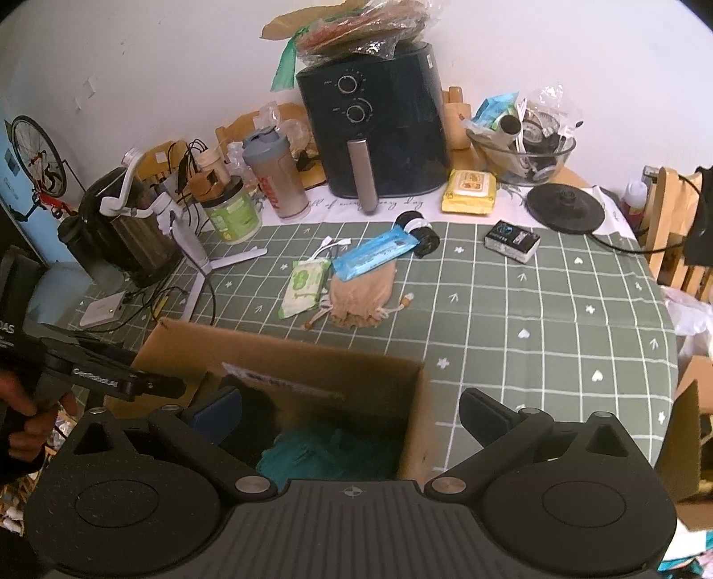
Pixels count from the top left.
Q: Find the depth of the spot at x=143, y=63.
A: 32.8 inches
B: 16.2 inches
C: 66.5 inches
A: A
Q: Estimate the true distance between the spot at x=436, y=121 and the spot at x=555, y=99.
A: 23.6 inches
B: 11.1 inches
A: B
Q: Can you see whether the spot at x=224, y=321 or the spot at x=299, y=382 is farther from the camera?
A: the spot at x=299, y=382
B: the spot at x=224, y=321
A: B
